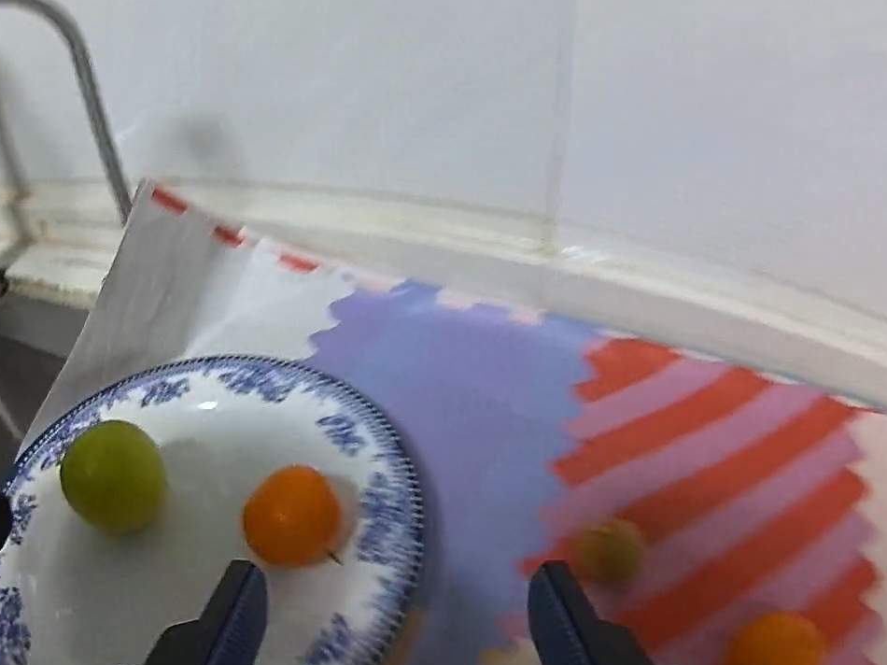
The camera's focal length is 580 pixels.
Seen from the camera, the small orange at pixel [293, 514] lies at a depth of 21.2 centimetres.
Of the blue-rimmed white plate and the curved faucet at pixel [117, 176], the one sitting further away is the curved faucet.
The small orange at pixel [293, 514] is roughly 3.9 centimetres across.
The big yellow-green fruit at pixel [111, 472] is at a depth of 22.0 centimetres.
